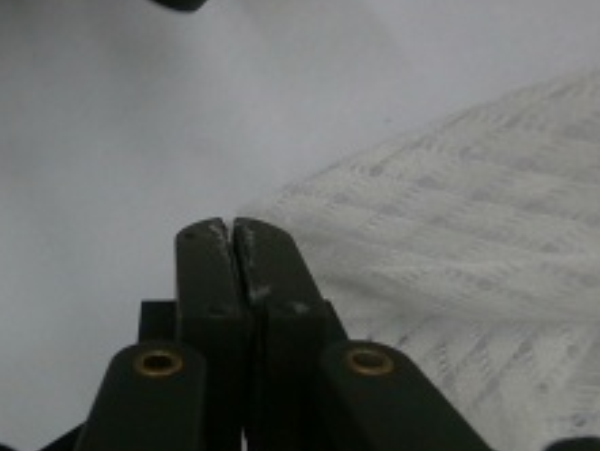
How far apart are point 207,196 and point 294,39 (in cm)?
5.3

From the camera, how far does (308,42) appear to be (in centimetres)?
16.9

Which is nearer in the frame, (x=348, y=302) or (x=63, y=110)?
(x=348, y=302)

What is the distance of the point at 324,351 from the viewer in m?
0.07

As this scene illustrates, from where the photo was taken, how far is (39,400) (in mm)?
137

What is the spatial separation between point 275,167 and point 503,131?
0.05 m

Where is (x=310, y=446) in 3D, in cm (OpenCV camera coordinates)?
(0.1, 2.9, 7.8)

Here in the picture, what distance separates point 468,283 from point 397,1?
0.293 ft

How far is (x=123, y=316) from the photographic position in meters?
0.14

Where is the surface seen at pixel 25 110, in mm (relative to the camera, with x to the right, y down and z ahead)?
(-85, -36, 175)

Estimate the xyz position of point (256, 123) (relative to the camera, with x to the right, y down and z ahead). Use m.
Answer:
(-0.012, -0.027, 0.161)

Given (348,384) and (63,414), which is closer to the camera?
(348,384)

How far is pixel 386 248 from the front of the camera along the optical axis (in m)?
0.13

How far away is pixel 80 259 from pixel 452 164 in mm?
96

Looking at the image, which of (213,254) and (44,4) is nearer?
(213,254)

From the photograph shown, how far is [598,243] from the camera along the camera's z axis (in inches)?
5.38

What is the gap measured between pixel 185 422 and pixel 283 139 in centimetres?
10.7

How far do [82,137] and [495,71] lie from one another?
0.366ft

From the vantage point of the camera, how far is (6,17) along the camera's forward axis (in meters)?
0.19

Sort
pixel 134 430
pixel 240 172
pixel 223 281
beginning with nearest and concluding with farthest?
pixel 134 430
pixel 223 281
pixel 240 172

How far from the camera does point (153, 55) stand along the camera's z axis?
17.6 centimetres

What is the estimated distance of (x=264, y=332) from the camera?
78 mm

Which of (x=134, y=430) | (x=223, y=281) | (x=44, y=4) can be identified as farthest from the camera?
(x=44, y=4)
